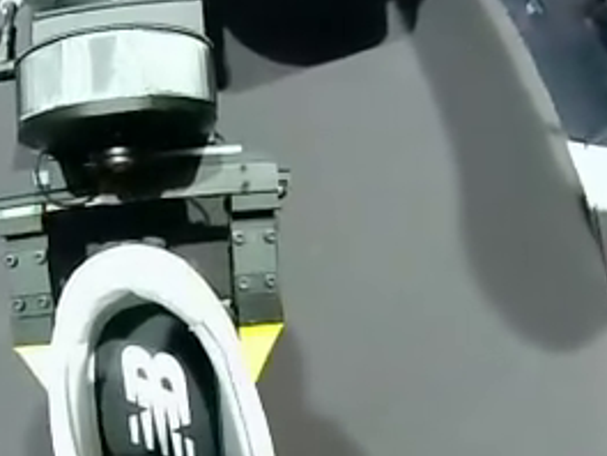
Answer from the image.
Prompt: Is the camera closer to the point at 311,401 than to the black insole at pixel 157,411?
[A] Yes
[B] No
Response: B

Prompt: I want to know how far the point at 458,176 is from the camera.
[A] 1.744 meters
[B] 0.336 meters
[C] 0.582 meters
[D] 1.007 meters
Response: B

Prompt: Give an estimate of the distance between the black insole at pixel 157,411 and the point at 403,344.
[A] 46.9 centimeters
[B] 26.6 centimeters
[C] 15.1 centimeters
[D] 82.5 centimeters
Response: C

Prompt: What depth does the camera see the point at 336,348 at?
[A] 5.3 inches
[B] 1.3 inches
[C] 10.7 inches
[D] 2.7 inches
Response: C

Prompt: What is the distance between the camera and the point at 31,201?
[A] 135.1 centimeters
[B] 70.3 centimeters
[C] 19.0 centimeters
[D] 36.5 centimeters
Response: C

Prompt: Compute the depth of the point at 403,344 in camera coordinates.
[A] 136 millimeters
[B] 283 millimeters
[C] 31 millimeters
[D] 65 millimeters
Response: B

